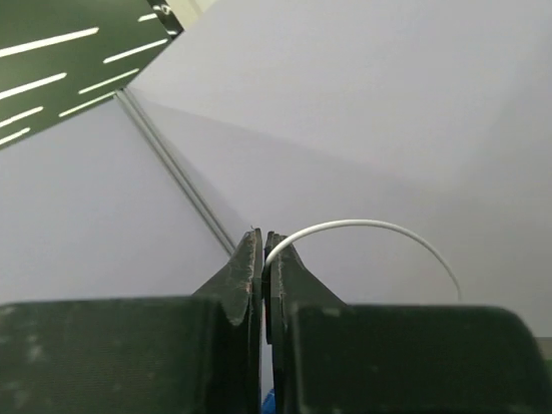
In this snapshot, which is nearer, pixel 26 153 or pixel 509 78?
pixel 509 78

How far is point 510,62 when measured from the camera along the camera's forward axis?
575 mm

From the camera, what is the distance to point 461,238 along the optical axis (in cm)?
78.4

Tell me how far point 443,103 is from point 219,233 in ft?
2.274

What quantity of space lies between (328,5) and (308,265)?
0.638 metres

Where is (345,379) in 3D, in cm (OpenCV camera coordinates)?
(0.5, 1.3, 3.1)

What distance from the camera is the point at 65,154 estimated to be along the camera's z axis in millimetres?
891

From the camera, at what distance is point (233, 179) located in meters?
1.003

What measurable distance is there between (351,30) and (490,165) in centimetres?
33.6

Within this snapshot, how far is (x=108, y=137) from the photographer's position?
0.974m

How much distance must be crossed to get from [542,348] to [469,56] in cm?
60.1

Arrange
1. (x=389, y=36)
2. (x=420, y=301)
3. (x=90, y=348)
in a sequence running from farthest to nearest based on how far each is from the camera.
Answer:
(x=420, y=301)
(x=389, y=36)
(x=90, y=348)

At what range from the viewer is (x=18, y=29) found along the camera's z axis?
5.850ft

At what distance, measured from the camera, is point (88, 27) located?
196.6 cm

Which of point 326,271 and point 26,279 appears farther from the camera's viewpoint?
point 326,271

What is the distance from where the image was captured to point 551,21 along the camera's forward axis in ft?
1.726

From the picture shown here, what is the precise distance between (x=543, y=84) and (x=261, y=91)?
494 mm

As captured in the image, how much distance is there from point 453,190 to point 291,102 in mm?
358

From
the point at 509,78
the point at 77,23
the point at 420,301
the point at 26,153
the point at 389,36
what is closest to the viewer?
the point at 509,78

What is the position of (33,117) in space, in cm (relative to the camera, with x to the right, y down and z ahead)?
(-119.5, -44.0, 190.7)

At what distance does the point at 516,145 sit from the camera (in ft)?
2.087

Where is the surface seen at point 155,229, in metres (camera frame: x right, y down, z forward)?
(-0.308, 0.056, 1.009)

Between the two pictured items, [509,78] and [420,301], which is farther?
[420,301]
